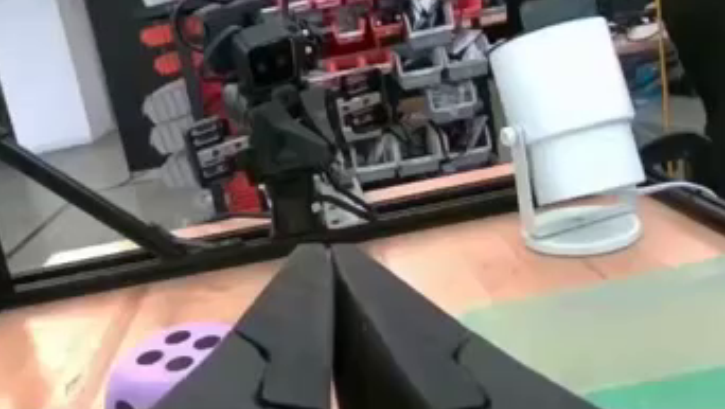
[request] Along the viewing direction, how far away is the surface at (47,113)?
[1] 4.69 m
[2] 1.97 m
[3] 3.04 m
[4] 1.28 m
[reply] [1]
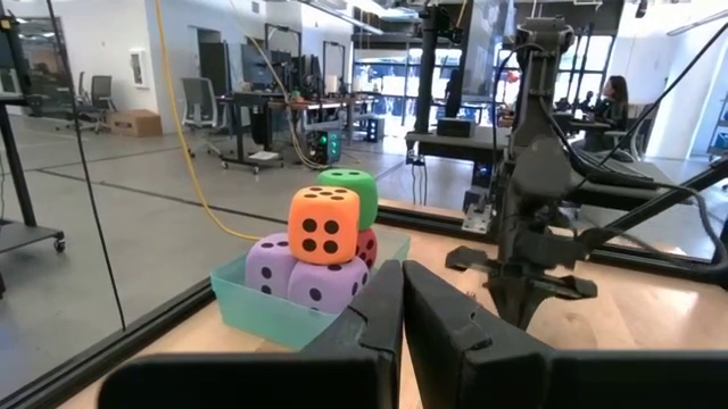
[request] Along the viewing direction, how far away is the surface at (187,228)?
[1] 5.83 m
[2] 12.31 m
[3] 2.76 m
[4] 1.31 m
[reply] [3]
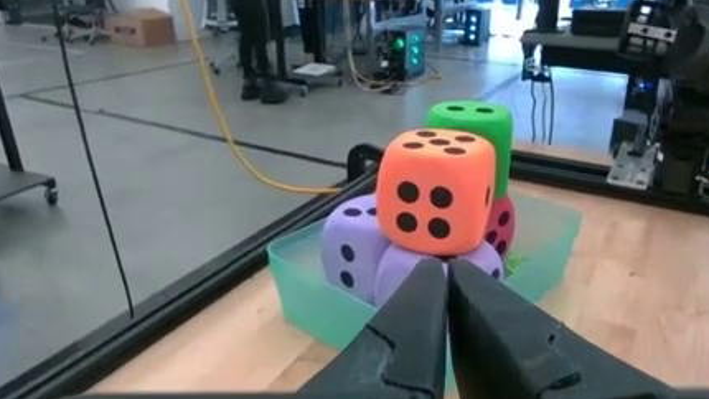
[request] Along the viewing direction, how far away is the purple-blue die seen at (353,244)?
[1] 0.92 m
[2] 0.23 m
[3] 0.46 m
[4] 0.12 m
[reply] [3]
